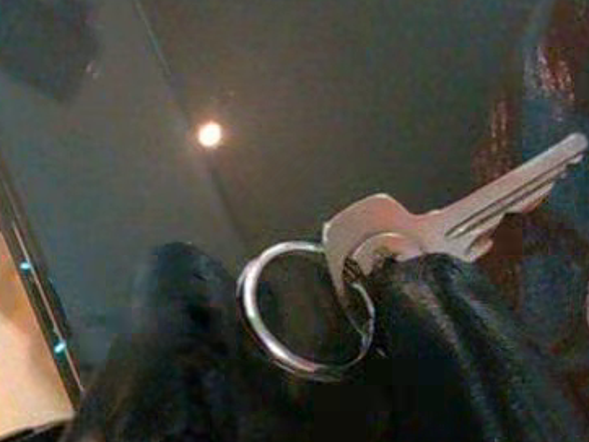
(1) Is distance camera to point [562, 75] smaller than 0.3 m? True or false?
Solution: True.
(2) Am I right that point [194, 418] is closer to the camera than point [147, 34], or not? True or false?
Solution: True.
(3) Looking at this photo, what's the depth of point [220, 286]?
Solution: 0.094 m, roughly.
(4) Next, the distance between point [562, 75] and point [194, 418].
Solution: ~0.097 m
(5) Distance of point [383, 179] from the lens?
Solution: Depth: 0.115 m.
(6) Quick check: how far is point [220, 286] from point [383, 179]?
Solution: I'd say 0.038 m.
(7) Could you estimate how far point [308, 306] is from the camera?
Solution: Roughly 0.111 m from the viewpoint.
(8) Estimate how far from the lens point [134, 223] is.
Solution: 0.109 m or so.
